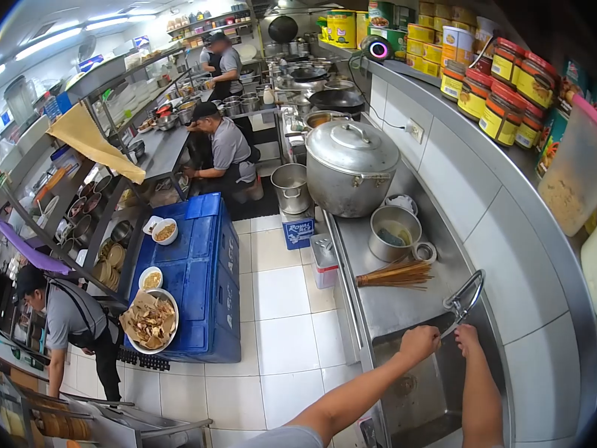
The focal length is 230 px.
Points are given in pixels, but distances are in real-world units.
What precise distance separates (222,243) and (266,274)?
46.2 centimetres

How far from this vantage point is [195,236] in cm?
125.9

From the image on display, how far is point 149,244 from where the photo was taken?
1.246 meters

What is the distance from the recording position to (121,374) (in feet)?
3.468

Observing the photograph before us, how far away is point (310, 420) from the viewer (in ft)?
1.015

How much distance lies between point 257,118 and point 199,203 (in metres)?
2.087

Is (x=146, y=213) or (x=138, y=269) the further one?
(x=146, y=213)

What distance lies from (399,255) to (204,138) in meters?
2.005

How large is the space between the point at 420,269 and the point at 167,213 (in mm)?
1505

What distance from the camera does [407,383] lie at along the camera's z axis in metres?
0.684

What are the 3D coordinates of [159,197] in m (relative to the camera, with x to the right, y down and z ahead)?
(-1.003, -0.196, 1.435)

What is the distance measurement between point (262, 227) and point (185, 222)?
28.64 inches

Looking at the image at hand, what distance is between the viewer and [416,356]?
411 millimetres

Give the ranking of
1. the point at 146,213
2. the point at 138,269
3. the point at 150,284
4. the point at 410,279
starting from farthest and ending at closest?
the point at 146,213, the point at 138,269, the point at 150,284, the point at 410,279

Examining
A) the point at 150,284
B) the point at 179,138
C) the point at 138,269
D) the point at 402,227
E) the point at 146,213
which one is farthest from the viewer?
the point at 179,138

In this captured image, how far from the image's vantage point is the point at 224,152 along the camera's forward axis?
1.538 meters

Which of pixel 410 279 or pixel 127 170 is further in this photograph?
pixel 127 170

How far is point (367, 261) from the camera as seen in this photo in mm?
853

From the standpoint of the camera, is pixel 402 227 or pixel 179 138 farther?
pixel 179 138

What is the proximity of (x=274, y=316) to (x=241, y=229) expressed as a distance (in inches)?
32.31

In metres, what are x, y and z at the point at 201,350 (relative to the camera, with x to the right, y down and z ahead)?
(-0.451, 0.589, 0.880)

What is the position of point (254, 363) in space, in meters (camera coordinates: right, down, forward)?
(-0.274, 0.877, 1.232)

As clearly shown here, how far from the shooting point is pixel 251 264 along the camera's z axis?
66.44 inches
